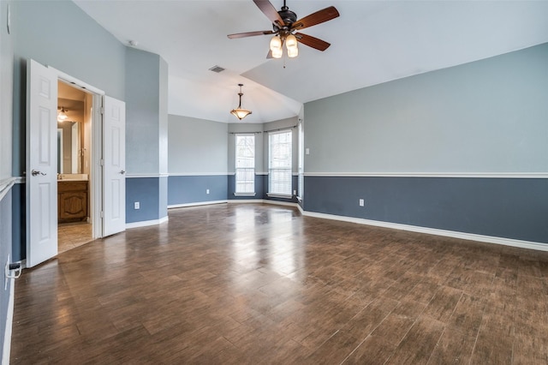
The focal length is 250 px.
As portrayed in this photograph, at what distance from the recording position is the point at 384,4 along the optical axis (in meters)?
3.08

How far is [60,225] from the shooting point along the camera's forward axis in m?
4.46

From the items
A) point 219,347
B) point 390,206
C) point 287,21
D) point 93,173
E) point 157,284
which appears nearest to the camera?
point 219,347

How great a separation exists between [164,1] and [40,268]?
10.7ft

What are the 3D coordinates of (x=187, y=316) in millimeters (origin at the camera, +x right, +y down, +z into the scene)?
(-563, 877, 1635)

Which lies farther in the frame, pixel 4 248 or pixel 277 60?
pixel 277 60

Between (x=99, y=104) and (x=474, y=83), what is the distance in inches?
213

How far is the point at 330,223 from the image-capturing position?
4.84 meters

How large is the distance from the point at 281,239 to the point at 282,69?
3158mm

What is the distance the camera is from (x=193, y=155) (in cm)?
728

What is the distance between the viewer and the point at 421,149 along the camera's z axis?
4.07 metres

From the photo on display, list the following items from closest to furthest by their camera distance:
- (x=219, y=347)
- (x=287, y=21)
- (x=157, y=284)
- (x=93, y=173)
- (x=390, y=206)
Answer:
(x=219, y=347)
(x=157, y=284)
(x=287, y=21)
(x=93, y=173)
(x=390, y=206)

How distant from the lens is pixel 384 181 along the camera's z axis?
178 inches

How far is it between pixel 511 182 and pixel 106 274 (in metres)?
4.90

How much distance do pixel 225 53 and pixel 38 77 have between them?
8.53 feet

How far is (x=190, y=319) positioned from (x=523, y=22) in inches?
182

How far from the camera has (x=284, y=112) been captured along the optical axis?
7.14m

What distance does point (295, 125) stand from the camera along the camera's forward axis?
7086 mm

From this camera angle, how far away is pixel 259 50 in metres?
4.13

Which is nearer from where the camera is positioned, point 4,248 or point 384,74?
point 4,248

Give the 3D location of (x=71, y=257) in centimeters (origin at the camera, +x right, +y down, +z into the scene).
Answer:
(-227, 84, 280)

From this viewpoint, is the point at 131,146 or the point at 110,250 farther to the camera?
the point at 131,146

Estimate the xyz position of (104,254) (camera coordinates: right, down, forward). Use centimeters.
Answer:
(-197, 84, 289)
